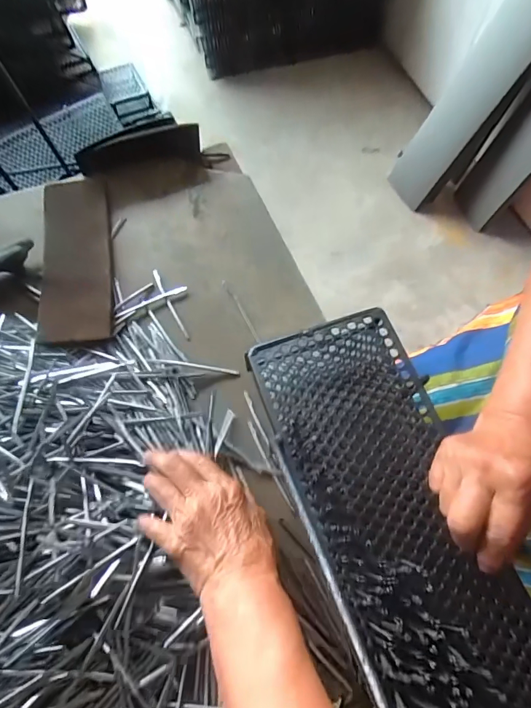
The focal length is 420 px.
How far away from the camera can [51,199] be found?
22.30 inches

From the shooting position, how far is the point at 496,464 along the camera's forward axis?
309 mm

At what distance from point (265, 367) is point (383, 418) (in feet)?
0.397

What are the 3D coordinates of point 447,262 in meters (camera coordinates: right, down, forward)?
(0.481, -0.243, 1.109)

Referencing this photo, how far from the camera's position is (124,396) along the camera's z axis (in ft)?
1.503

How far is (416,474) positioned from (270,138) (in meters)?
1.188

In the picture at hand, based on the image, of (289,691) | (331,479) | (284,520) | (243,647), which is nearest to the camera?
(289,691)

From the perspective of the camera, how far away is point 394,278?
3.685ft

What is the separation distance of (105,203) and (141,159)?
0.258ft

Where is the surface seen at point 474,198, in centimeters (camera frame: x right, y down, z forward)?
(57.9, -43.2, 116.3)

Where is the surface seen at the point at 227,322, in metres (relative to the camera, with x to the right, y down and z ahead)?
(-0.046, -0.039, 0.510)

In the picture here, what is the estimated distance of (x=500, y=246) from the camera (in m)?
1.099

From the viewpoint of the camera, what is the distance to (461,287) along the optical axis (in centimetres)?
108.2

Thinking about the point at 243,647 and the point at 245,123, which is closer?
the point at 243,647

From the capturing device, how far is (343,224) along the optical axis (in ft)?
4.042

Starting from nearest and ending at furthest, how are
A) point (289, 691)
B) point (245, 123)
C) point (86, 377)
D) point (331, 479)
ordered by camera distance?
1. point (289, 691)
2. point (331, 479)
3. point (86, 377)
4. point (245, 123)

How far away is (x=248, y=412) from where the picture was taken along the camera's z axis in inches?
18.63

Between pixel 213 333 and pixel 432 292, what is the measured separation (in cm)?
78.5

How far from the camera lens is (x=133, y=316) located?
511 millimetres

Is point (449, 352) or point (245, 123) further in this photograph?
point (245, 123)

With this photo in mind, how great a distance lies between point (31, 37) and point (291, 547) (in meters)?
1.347

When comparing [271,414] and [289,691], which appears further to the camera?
[271,414]

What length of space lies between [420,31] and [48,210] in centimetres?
228.4
